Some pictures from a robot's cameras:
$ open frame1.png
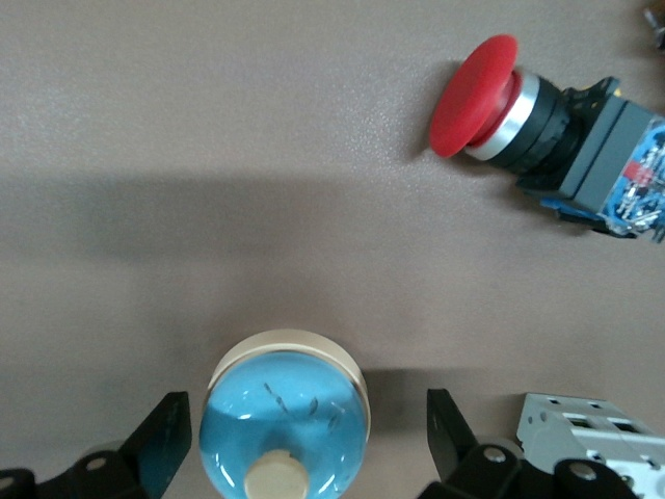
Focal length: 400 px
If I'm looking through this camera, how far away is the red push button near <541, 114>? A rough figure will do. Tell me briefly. Estimated at 113 mm.
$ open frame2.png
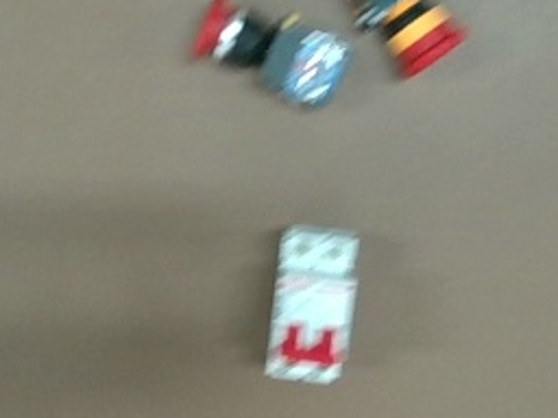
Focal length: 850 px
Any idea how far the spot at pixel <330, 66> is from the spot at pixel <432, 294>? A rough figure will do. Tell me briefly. About 146 mm.
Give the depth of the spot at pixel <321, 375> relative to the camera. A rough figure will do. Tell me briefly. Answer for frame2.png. About 434 mm.
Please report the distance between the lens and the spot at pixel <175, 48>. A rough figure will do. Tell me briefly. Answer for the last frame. 470 mm, roughly.
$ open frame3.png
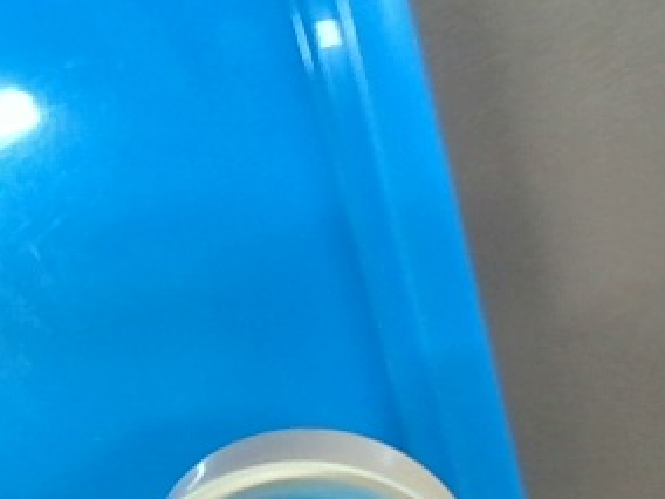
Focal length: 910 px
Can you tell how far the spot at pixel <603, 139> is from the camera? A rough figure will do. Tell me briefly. Approximately 206 mm.
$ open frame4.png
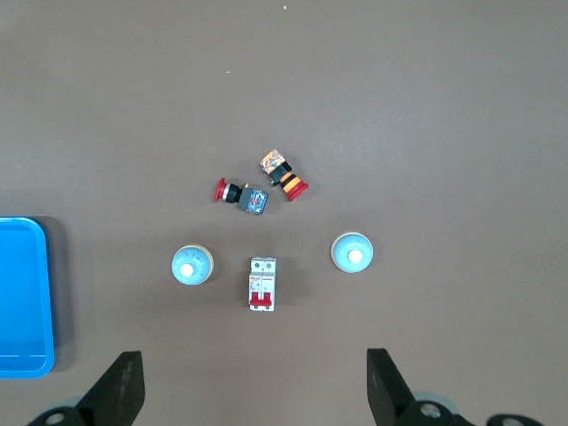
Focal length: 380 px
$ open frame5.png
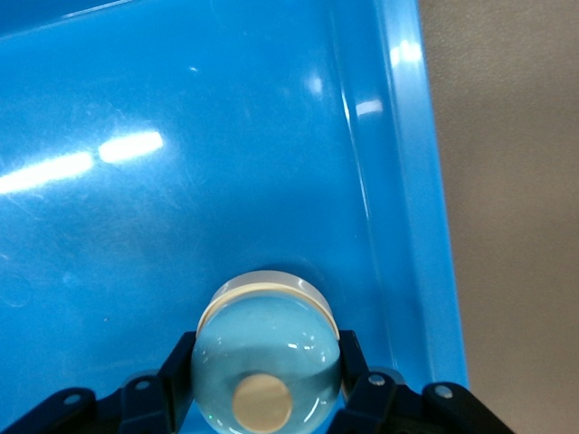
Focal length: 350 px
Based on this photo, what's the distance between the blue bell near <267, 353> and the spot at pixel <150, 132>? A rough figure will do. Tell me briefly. roughly 103 mm
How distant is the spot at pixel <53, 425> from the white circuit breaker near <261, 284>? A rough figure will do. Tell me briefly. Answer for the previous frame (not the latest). approx 450 mm
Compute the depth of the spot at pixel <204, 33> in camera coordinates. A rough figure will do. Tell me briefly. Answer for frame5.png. Depth: 140 mm.
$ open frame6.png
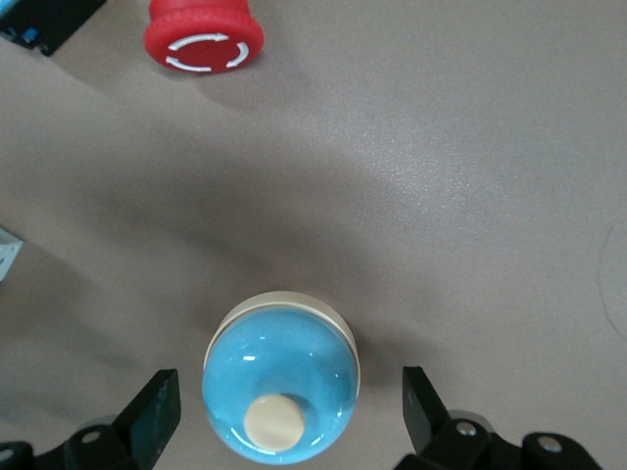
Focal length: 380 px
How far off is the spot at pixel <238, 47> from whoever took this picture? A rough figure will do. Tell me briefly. It's roughly 127 mm from the lens.
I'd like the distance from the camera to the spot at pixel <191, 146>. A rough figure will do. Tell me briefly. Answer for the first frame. 141 mm from the camera.
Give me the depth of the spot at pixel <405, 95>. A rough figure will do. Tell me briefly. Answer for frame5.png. I'd say 115 mm.
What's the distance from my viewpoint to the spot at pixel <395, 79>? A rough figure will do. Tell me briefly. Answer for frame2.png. About 471 mm from the camera.
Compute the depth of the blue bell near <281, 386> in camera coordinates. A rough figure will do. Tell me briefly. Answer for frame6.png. Looks like 123 mm.
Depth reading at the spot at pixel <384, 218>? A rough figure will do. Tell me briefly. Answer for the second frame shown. The camera is 481 mm from the spot at pixel <384, 218>.
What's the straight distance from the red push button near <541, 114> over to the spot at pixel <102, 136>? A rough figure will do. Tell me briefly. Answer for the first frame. Roughly 142 mm in a straight line.
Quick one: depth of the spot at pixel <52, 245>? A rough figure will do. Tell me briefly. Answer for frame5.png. The depth is 163 mm.
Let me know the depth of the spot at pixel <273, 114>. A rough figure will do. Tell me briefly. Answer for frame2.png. 474 mm or so.
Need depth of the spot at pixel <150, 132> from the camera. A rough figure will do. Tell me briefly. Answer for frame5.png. Somewhere near 149 mm.
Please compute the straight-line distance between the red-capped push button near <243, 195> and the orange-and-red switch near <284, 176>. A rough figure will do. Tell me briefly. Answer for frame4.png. ~67 mm
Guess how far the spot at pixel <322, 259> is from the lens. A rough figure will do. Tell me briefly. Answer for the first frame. About 150 mm from the camera.
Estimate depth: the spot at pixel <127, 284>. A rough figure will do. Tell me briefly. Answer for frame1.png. The camera is 149 mm from the spot at pixel <127, 284>.
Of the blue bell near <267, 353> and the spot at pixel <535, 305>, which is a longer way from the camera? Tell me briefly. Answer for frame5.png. Farther: the spot at pixel <535, 305>
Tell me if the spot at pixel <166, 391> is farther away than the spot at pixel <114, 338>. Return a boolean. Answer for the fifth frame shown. False
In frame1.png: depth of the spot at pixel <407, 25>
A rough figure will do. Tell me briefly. Looks like 136 mm.
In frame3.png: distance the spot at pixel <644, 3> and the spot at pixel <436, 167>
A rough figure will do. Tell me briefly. approx 65 mm
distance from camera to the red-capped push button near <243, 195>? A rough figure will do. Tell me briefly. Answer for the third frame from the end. Close to 571 mm.
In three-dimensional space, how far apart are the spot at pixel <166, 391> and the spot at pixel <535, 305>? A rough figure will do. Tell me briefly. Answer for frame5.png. Just about 162 mm.
